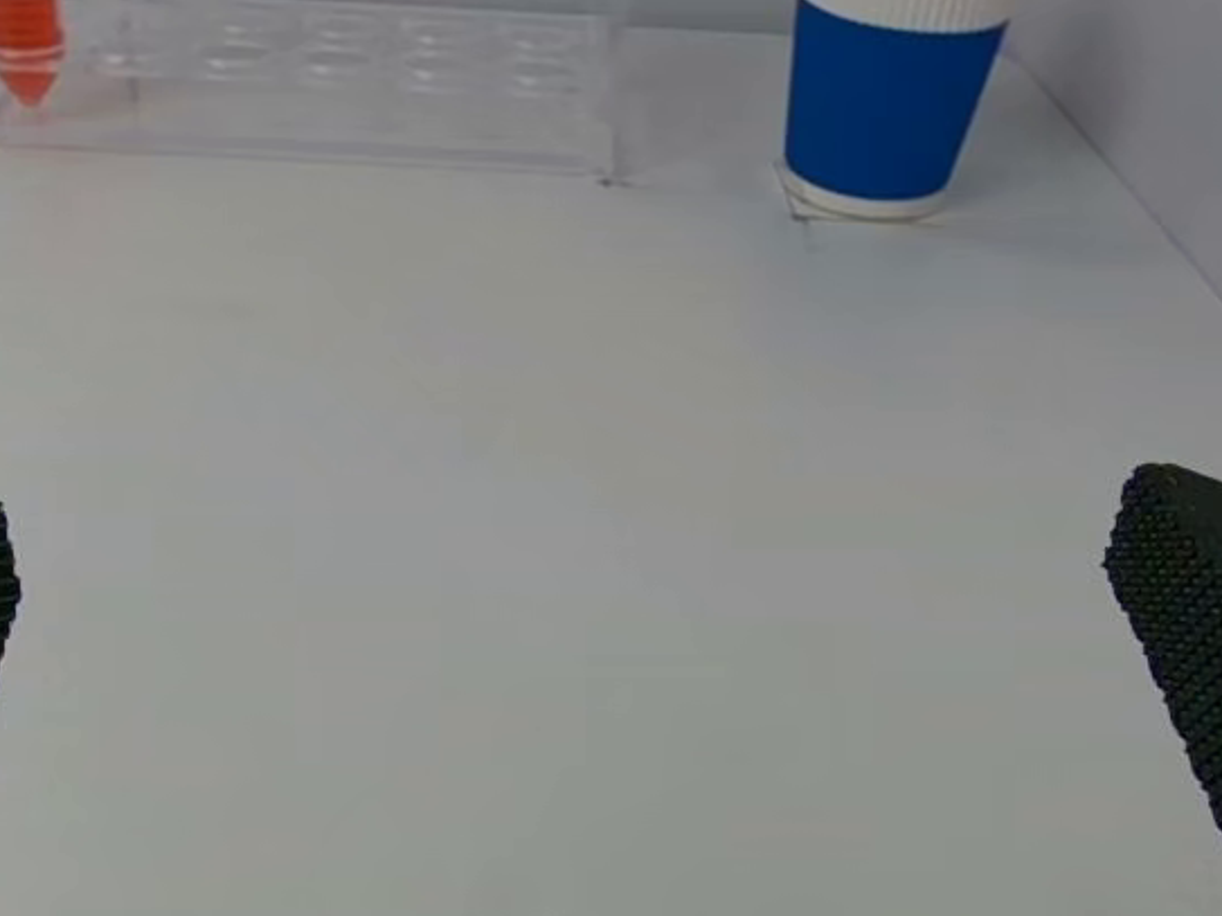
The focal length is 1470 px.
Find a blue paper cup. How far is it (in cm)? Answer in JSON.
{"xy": [903, 19], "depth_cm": 45.6}
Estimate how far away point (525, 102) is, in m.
0.532
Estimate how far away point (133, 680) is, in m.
0.310
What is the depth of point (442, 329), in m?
0.434
